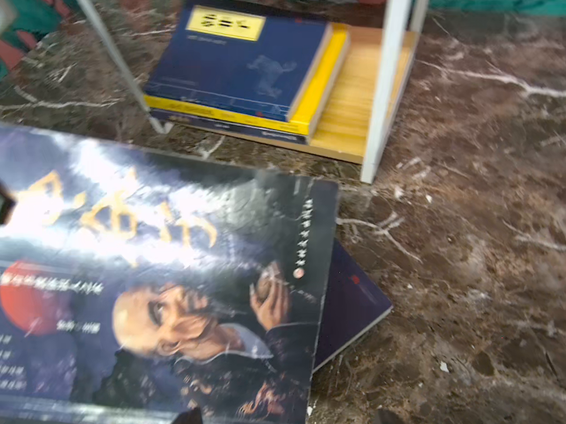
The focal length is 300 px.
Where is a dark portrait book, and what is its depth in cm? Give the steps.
Position in the image: (135, 305)
Edges: (103, 422), (142, 149)
Span in the image = √((142 - 103)² + (422 - 149)²) = 276 px
Actual span ≈ 15.4 cm
Distance = focal length · actual span / span in the image = 300 · 15.4 / 276 = 16.7 cm
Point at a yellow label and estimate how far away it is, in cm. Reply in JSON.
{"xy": [211, 21], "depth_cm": 35.9}
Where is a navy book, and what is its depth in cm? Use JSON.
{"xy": [243, 51], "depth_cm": 33.8}
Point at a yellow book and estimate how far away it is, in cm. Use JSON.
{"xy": [301, 125], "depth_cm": 29.9}
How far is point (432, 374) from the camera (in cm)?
24.6
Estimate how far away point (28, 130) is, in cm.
17.2
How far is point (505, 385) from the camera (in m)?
0.236
